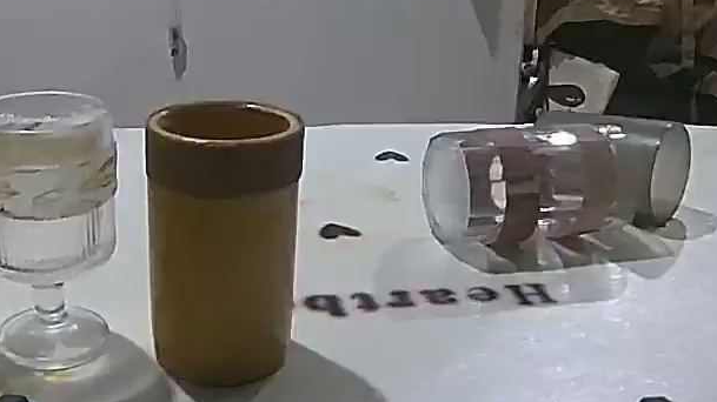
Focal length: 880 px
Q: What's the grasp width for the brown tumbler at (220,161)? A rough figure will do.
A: 0.07 m
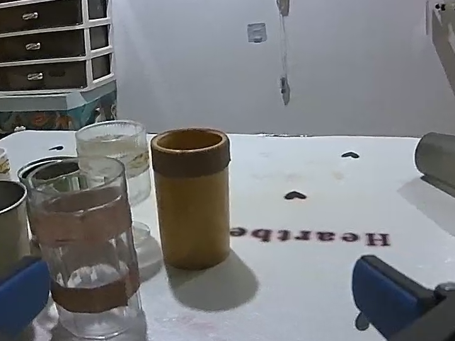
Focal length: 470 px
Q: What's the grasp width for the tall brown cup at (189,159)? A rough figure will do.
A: 0.07 m
